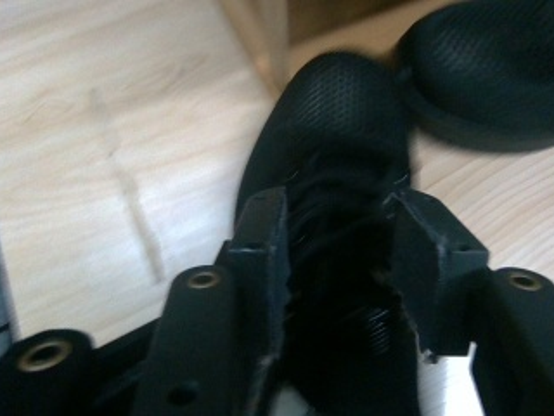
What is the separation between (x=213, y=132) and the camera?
259 mm

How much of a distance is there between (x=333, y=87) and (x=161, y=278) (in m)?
0.145

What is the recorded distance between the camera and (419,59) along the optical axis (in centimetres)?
20.0

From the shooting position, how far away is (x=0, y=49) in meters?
0.291

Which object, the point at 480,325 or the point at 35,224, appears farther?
the point at 35,224

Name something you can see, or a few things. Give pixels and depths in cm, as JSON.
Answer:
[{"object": "black shoe", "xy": [333, 137], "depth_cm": 17.3}, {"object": "table", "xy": [96, 130], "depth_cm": 26.4}]

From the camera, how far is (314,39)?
0.901 feet

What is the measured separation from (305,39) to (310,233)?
0.184 m

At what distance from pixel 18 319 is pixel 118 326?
58mm

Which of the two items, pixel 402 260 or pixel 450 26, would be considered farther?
pixel 450 26

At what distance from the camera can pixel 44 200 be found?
0.815 feet

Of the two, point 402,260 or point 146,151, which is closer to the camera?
point 402,260

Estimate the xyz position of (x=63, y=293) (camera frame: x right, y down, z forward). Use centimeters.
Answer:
(-12.3, 5.0, 22.7)

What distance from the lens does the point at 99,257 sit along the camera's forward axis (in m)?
0.233

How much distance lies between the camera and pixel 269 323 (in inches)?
3.14

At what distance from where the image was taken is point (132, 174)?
0.825ft

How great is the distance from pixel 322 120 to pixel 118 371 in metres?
0.140

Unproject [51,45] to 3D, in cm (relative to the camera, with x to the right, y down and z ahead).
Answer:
(-16.7, -12.0, 29.1)
